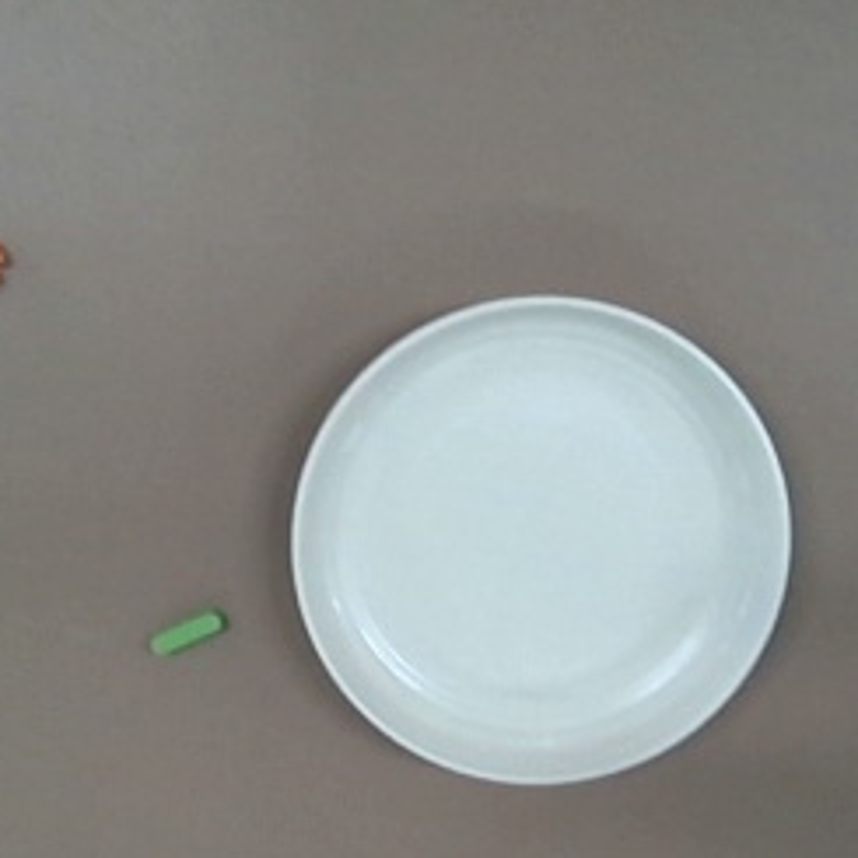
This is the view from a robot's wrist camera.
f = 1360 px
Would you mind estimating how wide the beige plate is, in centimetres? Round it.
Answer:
20
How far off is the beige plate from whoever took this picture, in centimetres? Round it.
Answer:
56
